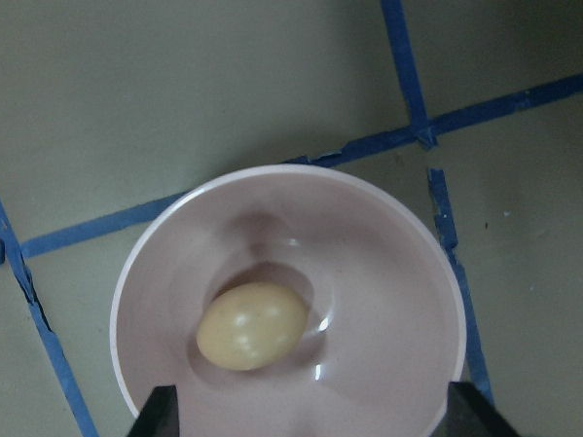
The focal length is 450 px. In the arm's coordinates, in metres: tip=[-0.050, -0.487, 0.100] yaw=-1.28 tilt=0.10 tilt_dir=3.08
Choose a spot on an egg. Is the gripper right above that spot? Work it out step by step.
Egg: pixel (253, 325)
Where the gripper would land: (303, 319)
Gap right in the image ≈ -0.025 m
Gap up in the image ≈ 0.000 m
Image right, in the arm's axes = (cos(yaw), sin(yaw)) = (cos(-1.28), sin(-1.28)) = (0.287, -0.958)
Image up, in the arm's axes = (-sin(yaw), cos(yaw)) = (0.958, 0.287)
Move = gap right * image right + gap up * image up = -0.025 * (0.287, -0.958) + 0.000 * (0.958, 0.287) = (-0.007, 0.024) m
Goal = tip + move = (-0.050, -0.487) + (-0.007, 0.024) = (-0.057, -0.463) m
Distance to move = sqrt((-0.007)^2 + 0.024^2) = 0.025 m
Lined up (within 0.02 m)? 0.025 >= 0.02, so no
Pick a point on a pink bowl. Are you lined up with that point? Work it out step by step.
Pink bowl: pixel (356, 398)
Where the gripper would land: (303, 319)
Gap right in the image ≈ 0.027 m
Gap up in the image ≈ -0.038 m
Image right, in the arm's axes = (cos(yaw), sin(yaw)) = (cos(-1.28), sin(-1.28)) = (0.287, -0.958)
Image up, in the arm's axes = (-sin(yaw), cos(yaw)) = (0.958, 0.287)
Move = gap right * image right + gap up * image up = 0.027 * (0.287, -0.958) + (-0.038) * (0.958, 0.287) = (-0.029, -0.037) m
Goal = tip + move = (-0.050, -0.487) + (-0.029, -0.037) = (-0.079, -0.524) m
Distance to move = sqrt((-0.029)^2 + (-0.037)^2) = 0.047 m
Lined up (within 0.02 m)? 0.047 >= 0.02, so no
